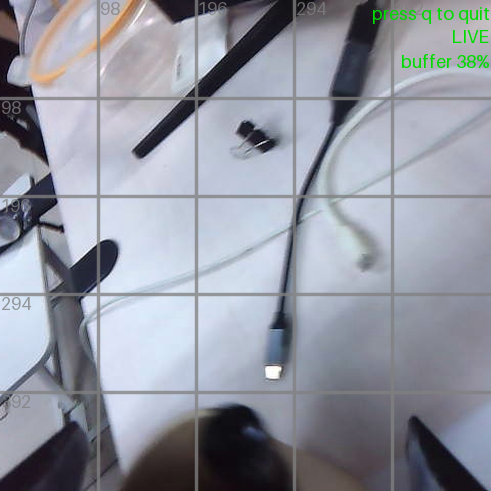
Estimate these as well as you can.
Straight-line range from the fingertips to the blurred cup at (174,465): 83 mm.
